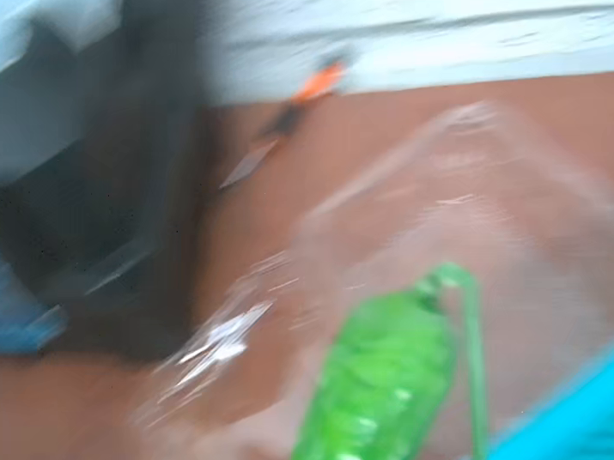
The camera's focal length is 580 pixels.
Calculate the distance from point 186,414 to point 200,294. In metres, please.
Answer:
Estimated: 0.071 m.
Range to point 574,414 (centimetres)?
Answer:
It's 19.0 cm away.
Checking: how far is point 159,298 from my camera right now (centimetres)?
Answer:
Looks like 29.1 cm.
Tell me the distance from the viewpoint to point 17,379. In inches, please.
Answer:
Around 13.3 in.
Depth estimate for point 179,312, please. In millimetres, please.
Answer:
Looks like 319 mm.
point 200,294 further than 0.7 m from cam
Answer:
No
